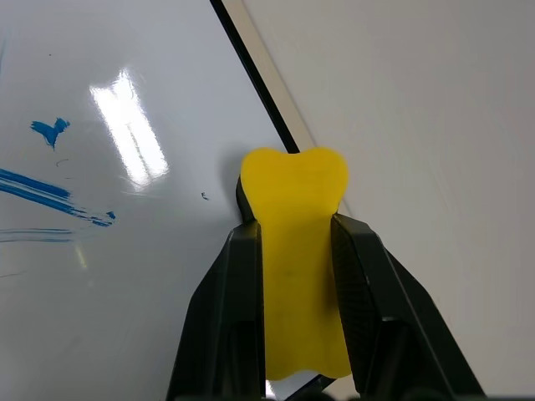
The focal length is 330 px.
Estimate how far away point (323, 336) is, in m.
0.091
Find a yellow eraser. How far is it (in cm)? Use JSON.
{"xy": [294, 191], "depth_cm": 10.0}
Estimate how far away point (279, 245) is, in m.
0.095
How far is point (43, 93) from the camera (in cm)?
9.9
